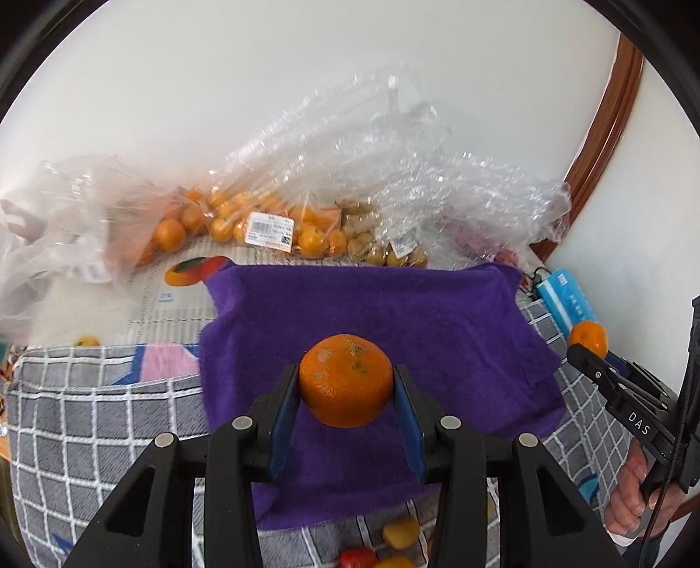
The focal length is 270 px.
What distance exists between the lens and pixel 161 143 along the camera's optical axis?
0.235 metres

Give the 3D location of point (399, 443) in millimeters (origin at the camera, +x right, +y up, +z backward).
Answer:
(44, -112, -193)

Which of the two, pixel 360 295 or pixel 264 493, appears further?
pixel 360 295

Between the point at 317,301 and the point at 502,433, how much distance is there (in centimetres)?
22.8

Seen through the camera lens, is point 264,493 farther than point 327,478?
No

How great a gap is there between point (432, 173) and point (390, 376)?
0.864ft

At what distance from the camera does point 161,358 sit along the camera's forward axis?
0.621 feet

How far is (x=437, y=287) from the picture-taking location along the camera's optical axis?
30.1cm

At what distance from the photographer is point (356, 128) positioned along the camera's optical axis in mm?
252

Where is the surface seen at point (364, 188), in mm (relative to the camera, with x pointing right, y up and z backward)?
(24, 139, -305)

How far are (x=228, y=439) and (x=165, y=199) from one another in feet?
0.910

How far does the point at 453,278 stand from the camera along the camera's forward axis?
0.990 ft

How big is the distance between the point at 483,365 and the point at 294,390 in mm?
236

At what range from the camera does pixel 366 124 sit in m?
0.249

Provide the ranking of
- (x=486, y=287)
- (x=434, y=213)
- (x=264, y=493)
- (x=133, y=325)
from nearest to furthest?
1. (x=264, y=493)
2. (x=133, y=325)
3. (x=434, y=213)
4. (x=486, y=287)

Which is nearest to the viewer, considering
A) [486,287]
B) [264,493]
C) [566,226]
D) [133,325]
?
[264,493]

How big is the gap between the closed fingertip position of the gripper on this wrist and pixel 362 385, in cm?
3.4

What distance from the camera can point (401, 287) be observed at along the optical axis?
0.941 ft

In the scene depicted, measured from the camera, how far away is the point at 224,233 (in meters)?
0.281

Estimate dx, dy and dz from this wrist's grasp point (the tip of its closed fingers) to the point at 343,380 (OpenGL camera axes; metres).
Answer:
(0.000, 0.006, 0.033)

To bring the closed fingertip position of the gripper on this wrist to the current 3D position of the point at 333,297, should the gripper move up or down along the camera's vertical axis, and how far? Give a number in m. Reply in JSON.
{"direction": "up", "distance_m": 0.041}

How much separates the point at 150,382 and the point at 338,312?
186mm

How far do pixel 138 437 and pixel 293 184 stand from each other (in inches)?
11.27

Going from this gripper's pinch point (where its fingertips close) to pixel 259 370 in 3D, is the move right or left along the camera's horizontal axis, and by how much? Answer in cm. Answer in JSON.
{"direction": "left", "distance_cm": 6.2}

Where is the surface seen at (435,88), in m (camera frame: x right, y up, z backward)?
(0.124, 0.293, -0.263)

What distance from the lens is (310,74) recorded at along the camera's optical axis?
228 millimetres
